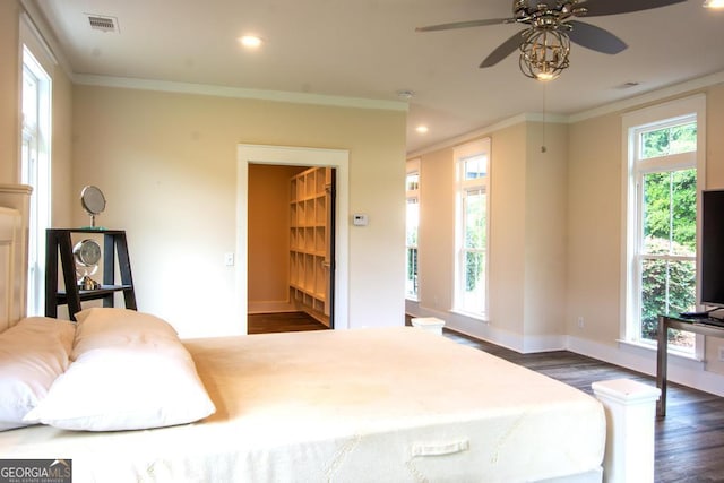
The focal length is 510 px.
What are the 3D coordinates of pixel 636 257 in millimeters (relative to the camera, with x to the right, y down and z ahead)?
(2744, 158, 5078)

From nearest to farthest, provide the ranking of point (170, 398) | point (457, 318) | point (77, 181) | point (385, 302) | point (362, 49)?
1. point (170, 398)
2. point (362, 49)
3. point (77, 181)
4. point (385, 302)
5. point (457, 318)

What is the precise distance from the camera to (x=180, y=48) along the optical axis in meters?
3.69

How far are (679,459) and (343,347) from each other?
2181 mm

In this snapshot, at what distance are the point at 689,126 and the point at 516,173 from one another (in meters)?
1.75

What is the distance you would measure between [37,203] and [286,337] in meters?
2.23

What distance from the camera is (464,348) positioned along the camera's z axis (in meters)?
2.58

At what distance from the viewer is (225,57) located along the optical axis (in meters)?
3.86

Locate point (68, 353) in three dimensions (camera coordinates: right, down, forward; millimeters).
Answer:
(-1049, 400, 1814)

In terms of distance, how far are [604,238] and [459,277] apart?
211 centimetres

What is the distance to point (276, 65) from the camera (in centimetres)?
404

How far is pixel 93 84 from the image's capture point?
4387mm

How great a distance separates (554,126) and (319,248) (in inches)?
133

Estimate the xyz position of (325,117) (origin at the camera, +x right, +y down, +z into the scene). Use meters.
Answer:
(-0.36, -1.22, 4.98)

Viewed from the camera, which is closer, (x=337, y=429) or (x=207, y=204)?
(x=337, y=429)

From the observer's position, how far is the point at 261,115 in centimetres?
479

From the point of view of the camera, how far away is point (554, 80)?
448 cm

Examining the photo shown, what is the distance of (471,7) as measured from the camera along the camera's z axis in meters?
2.99

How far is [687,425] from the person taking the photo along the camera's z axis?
3568 millimetres

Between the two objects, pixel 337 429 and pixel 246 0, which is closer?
pixel 337 429

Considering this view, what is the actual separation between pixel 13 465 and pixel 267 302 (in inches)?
284

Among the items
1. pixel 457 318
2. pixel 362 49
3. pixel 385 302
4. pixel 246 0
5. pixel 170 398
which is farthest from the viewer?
pixel 457 318
